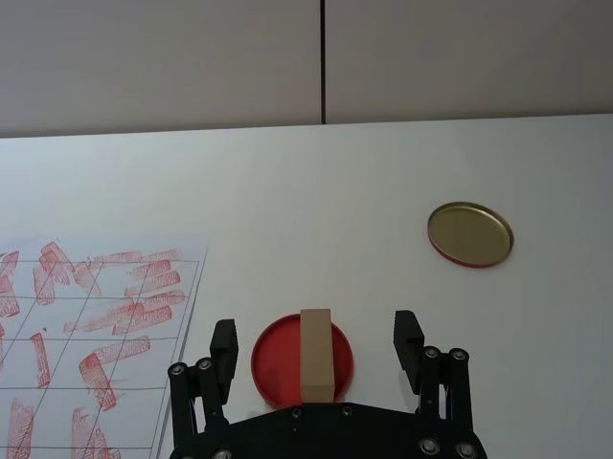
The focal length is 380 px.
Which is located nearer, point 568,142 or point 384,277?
point 384,277

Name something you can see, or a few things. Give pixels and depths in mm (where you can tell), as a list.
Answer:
- stamp (316, 357)
- gold disc (469, 234): 380 mm

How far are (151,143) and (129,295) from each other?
225 millimetres

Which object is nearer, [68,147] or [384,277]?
[384,277]

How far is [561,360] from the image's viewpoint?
293mm

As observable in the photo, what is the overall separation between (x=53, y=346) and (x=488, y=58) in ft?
1.754

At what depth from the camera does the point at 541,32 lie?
1.369ft

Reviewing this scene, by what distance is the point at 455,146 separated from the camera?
1.511ft

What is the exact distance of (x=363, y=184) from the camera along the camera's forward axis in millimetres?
434

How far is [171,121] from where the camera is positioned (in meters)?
0.493

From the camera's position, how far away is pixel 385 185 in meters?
0.434

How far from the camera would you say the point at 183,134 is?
486mm

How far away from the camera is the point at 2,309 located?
321mm

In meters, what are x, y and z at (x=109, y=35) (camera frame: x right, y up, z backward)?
(-0.215, 0.210, -0.403)

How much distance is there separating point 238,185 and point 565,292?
0.342 m

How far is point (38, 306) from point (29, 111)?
28.7cm

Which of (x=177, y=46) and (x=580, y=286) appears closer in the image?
(x=580, y=286)

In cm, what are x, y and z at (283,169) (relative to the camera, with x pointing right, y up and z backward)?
(-3.0, 7.1, -44.4)
